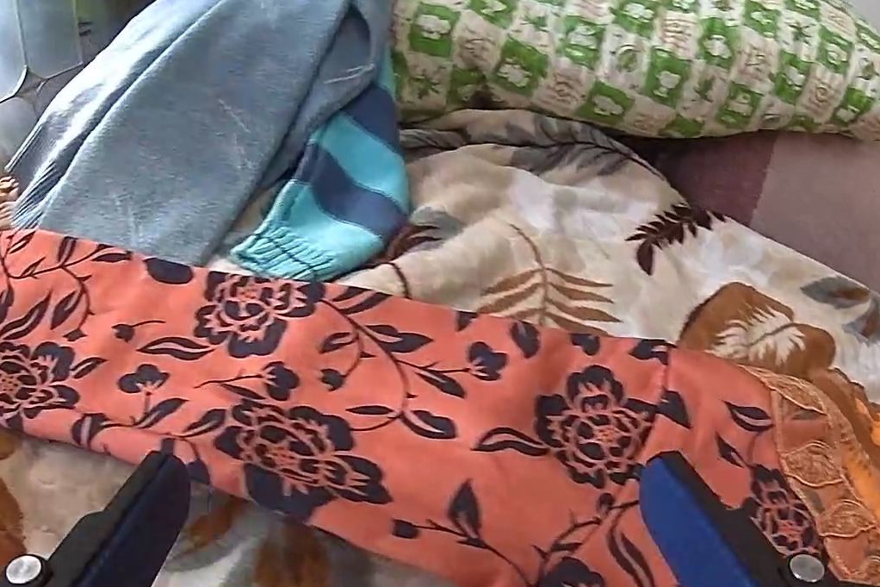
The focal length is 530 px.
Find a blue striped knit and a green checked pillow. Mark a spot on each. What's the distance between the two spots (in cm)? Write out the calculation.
Blue striped knit: pixel (346, 177), depth ≈ 37.6 cm
Green checked pillow: pixel (639, 30), depth ≈ 35.5 cm
Difference across the image ≈ 26.2 cm
Depth difference = 37.6 − 35.5 = 2.1 cm
Total distance = √(difference across the image² + depth difference²) = √(26.2² + 2.1²) = 26.3 cm
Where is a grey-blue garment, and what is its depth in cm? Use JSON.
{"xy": [208, 90], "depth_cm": 34.6}
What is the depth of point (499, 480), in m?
0.213
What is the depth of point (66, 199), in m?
0.305
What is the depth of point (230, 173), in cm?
34.8
